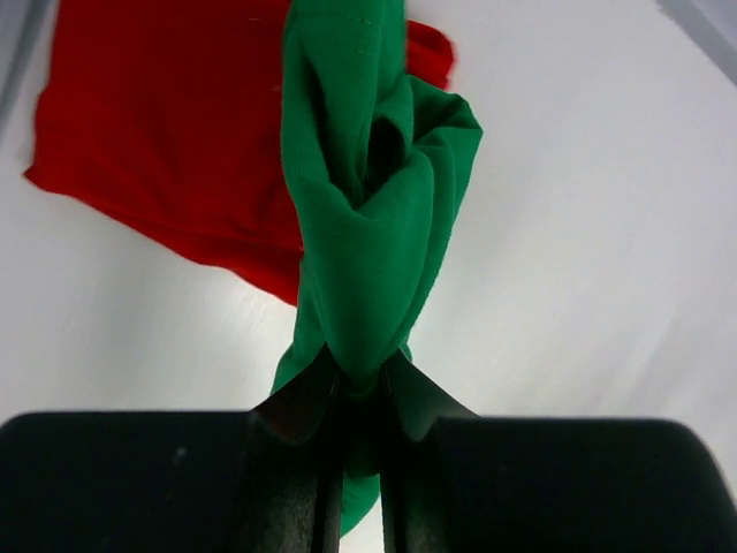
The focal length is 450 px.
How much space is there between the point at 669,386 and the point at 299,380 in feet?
1.89

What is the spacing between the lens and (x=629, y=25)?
0.36 meters

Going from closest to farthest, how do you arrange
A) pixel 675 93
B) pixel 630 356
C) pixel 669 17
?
pixel 669 17 < pixel 675 93 < pixel 630 356

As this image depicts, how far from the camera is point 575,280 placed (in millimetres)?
431

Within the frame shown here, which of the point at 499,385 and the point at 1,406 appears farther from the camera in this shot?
the point at 499,385

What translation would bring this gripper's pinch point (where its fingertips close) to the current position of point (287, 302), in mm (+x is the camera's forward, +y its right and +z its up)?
(186, -58, 1)

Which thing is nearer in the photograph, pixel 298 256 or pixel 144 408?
pixel 298 256

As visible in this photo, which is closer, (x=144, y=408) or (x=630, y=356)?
(x=144, y=408)

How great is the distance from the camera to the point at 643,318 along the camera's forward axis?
1.556 feet

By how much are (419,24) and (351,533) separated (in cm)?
46.4

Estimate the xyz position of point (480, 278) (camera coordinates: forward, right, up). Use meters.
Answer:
(0.400, 0.098, 0.001)

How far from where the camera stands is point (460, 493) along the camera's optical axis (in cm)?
3.2

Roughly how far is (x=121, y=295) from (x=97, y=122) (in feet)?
0.40

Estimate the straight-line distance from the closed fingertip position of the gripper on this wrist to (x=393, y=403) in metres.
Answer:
0.07

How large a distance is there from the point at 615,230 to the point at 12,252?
48.5 centimetres

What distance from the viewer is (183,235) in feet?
0.98

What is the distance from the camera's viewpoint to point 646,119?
39.0 cm

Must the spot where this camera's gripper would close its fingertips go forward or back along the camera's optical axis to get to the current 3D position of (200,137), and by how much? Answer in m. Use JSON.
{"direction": "forward", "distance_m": 0.121}

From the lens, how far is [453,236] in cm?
37.8

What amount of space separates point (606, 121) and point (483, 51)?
13.2 centimetres

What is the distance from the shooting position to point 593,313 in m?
0.45

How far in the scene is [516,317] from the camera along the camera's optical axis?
0.43 m

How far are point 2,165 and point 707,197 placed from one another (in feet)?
1.92

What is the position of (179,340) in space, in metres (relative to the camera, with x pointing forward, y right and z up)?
(0.344, -0.146, -0.047)

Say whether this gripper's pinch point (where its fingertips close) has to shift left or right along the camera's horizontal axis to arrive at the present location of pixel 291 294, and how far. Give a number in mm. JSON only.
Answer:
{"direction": "left", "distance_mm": 53}

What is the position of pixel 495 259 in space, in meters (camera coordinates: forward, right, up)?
(0.397, 0.111, 0.017)

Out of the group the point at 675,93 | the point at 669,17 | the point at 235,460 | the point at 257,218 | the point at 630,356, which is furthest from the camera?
the point at 630,356
